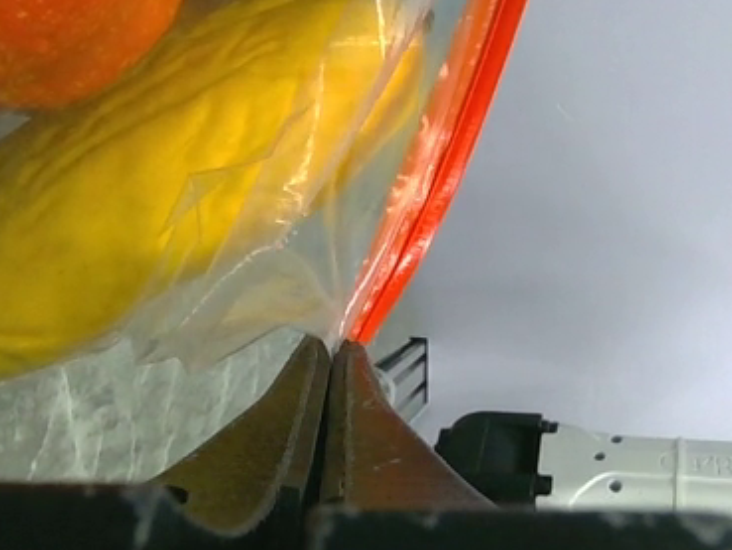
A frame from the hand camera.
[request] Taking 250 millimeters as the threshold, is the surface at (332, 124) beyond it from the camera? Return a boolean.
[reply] False
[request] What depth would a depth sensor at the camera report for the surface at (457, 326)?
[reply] Roughly 818 millimeters.
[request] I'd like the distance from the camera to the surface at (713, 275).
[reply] Roughly 729 millimeters.
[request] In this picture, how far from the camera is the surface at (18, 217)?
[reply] Roughly 152 millimeters.
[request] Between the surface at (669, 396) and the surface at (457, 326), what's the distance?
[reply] Roughly 219 millimeters.
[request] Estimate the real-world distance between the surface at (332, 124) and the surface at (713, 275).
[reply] Roughly 659 millimeters.
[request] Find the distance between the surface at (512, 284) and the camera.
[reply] Roughly 792 millimeters.
